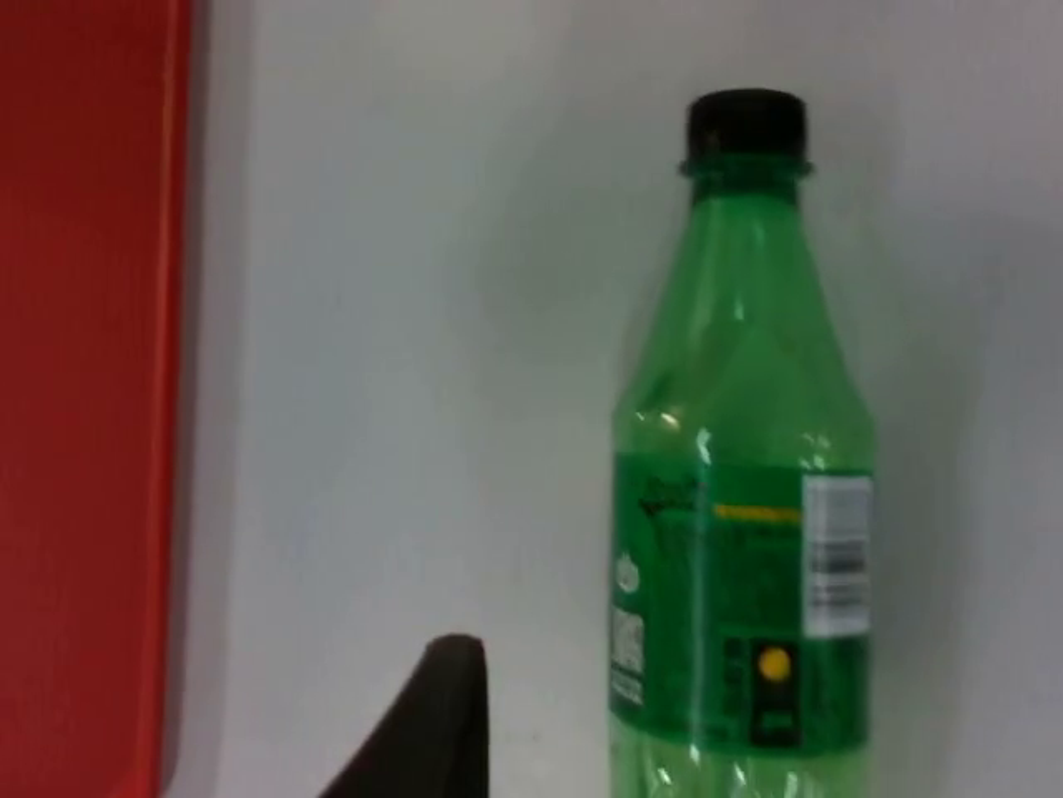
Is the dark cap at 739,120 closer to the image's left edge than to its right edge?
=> No
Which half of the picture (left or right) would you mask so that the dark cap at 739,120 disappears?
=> Right
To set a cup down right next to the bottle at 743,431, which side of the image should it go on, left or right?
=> Right
